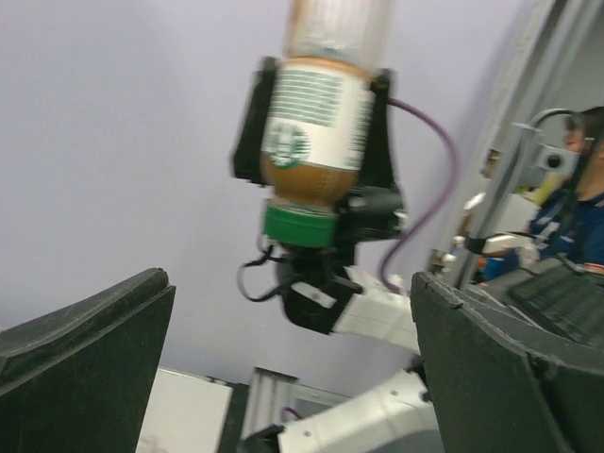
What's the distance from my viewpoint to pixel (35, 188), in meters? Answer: Looks like 0.718 m.
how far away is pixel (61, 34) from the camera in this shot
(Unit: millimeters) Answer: It's about 642 mm away.
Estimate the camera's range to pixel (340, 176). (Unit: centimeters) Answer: 20.8 cm.
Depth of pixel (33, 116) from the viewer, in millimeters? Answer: That's 680 mm.
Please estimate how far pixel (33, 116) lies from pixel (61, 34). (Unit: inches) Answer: ~5.7 in
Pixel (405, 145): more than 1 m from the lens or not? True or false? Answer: False.
